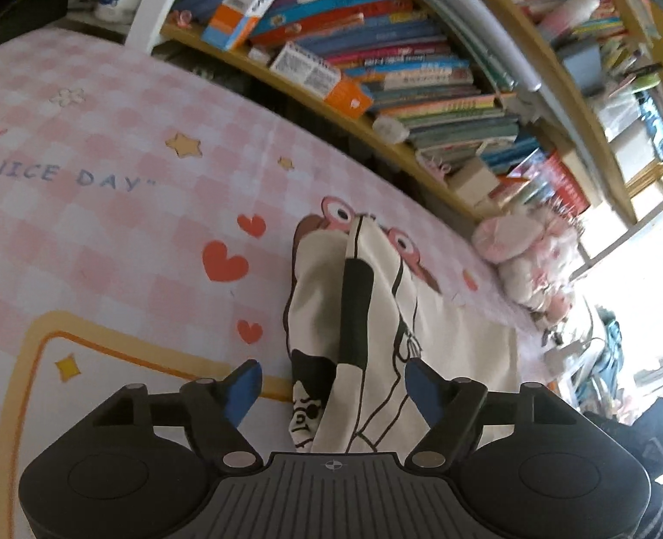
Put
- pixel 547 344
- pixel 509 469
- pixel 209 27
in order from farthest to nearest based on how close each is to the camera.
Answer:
pixel 547 344 > pixel 209 27 > pixel 509 469

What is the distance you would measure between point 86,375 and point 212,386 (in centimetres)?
8.6

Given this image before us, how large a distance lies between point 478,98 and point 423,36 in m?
0.14

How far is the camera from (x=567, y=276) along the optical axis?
50.9 cm

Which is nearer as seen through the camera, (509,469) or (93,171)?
(509,469)

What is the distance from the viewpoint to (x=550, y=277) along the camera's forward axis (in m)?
0.49

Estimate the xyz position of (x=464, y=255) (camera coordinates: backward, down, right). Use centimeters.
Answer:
(-49.0, -2.5, 21.5)

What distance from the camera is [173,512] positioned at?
3.9cm

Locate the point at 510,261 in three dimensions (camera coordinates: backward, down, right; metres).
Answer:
(-0.509, -0.018, 0.317)

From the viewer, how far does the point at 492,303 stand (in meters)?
0.46

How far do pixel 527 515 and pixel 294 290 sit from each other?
20.2 centimetres

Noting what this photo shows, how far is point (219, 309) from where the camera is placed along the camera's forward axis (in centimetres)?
18.8

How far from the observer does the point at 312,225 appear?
291 mm

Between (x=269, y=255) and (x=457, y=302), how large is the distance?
25.6 centimetres

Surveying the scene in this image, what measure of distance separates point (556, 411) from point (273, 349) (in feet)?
0.53

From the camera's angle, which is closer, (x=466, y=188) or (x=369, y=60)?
(x=369, y=60)

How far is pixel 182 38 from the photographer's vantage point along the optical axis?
0.31 m

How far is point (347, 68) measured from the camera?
0.41 metres

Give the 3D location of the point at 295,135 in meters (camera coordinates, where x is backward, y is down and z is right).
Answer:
(-0.377, -0.167, -0.044)

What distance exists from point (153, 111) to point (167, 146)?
0.06 meters

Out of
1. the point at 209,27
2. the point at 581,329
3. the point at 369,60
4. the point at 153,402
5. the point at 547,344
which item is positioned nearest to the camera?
the point at 153,402

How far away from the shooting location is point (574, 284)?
0.62 m

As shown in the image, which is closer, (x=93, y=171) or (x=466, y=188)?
(x=93, y=171)
